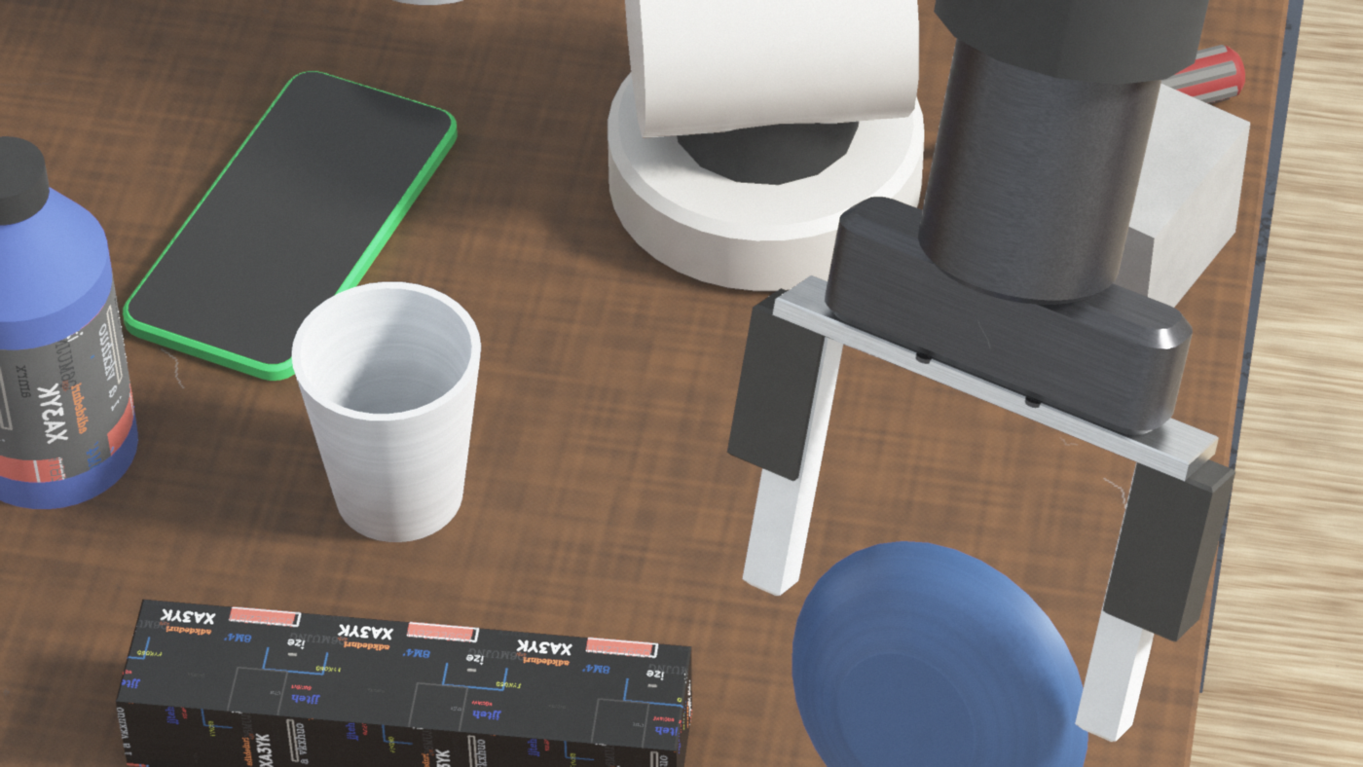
the depth at the box located at x=392, y=694? Roughly is fine. Reply in plain English.
Answer: Its depth is about 4 feet.
Depth check: which is nearer the camera, the surface at x=398, y=96 or the surface at x=1342, y=586? Reply in plain English.
Answer: The surface at x=398, y=96 is closer.
Depth reading at the cup located at x=390, y=373? Roughly is fine. Reply in plain English.
Answer: Around 5 feet.
Distance from camera: which is greater, the phone located at x=289, y=222 or the surface at x=554, y=739? Reply in plain English.
Answer: The phone located at x=289, y=222 lies farther out.
Find the depth of the surface at x=1263, y=262. Roughly is fine. Reply in plain English.
Answer: Roughly 7 feet.
Which is further into the scene, the surface at x=53, y=394 or the surface at x=1343, y=578? Reply in plain English.
Answer: The farther one is the surface at x=1343, y=578.
What's the distance to the surface at x=259, y=720 from the camera position? Roughly is fine. Reply in plain English.
Answer: Its depth is about 4 feet.
